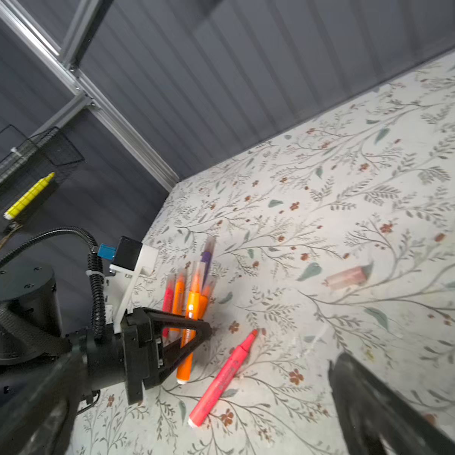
(1) In this picture, how far from the camera is the pink pen near column 207, row 402?
Solution: 11.4 inches
(2) In the left-right direction, how far is the pink pen near column 207, row 402 from the fingers?
Solution: left 0.2 inches
(3) What vertical correction in the tool frame aligns the tool tip with the pink pen near column 207, row 402?
Solution: down 8.3 inches
